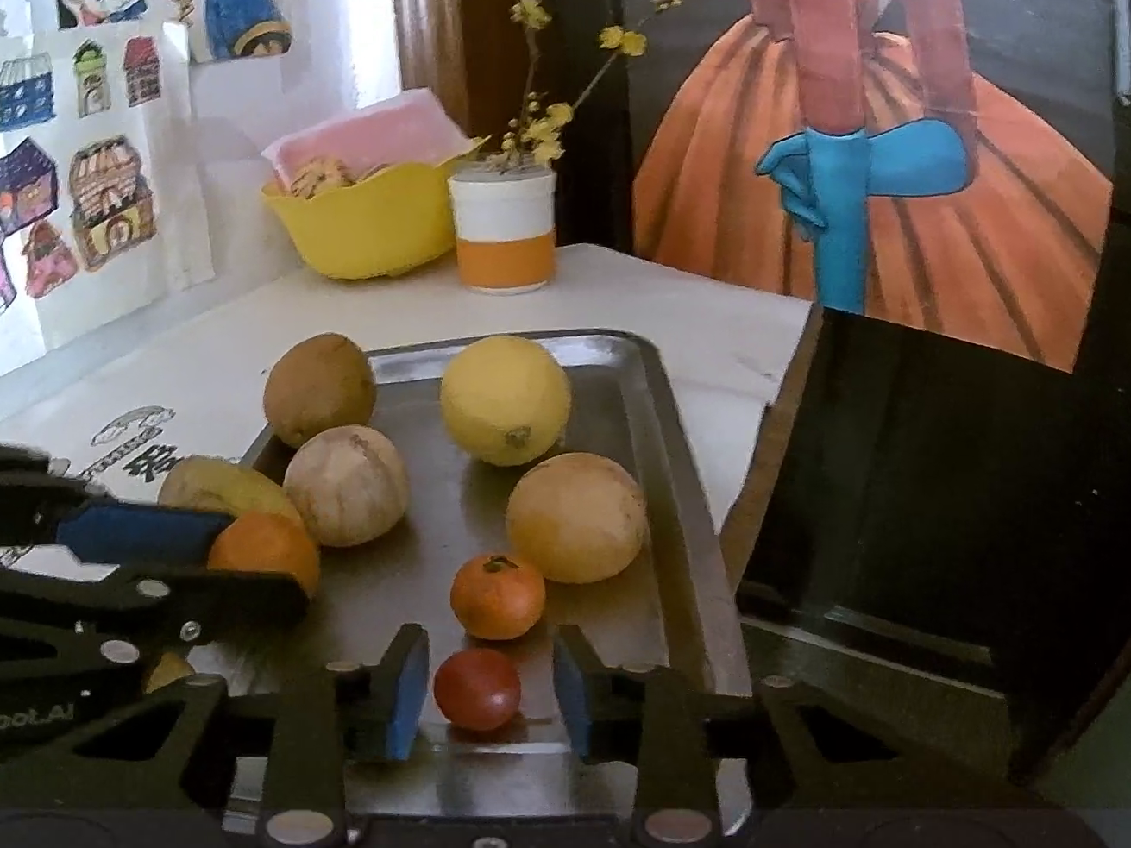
the move from the red tomato-like fruit at pixel (x=475, y=683) to the metal tray at pixel (x=667, y=609) in camera left/right, up/down, forward/back?
[A] left 6.1 cm, then up 1.3 cm, then forward 3.3 cm
[B] right 6.1 cm, then up 1.3 cm, then forward 3.3 cm
B

The orange-and-white cup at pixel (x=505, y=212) is fixed. To meet it, should the red tomato-like fruit at pixel (x=475, y=683) go farther from the camera or closer to the camera? Pick one of those two.
[A] closer
[B] farther
B

In terms of width, is the orange-and-white cup larger than 4.4 cm?
[A] No
[B] Yes
B

vertically in the picture, does the red tomato-like fruit at pixel (x=475, y=683) go down or up to reach the orange-and-white cup?
[A] up
[B] down
A

